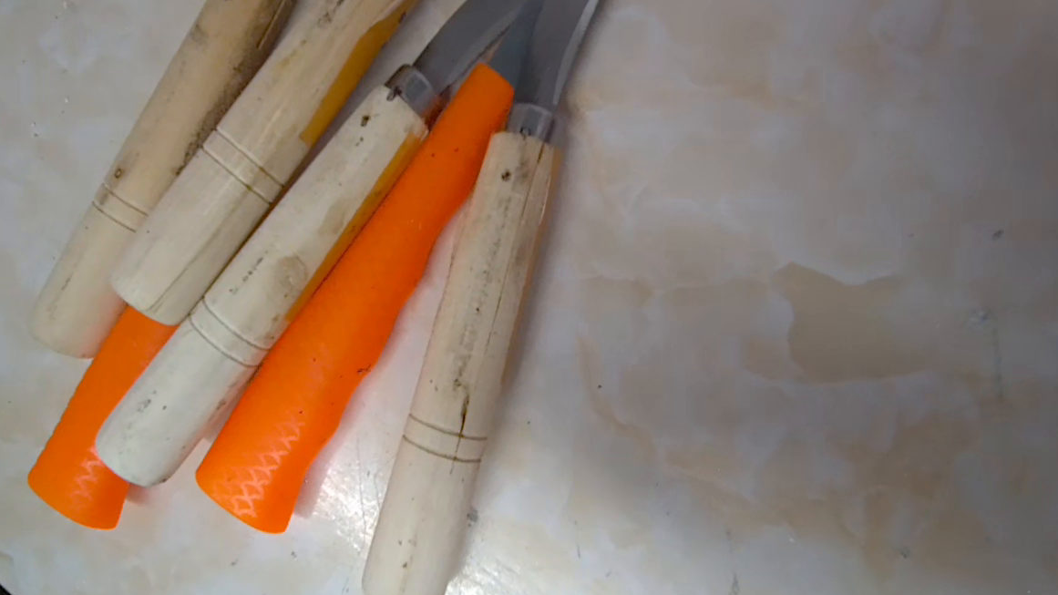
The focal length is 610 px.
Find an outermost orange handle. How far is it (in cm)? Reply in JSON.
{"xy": [290, 408], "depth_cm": 18.0}
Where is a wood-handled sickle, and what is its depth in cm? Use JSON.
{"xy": [497, 245], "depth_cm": 16.6}
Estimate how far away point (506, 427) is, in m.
0.18
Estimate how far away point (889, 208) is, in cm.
16.5
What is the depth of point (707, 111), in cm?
17.5
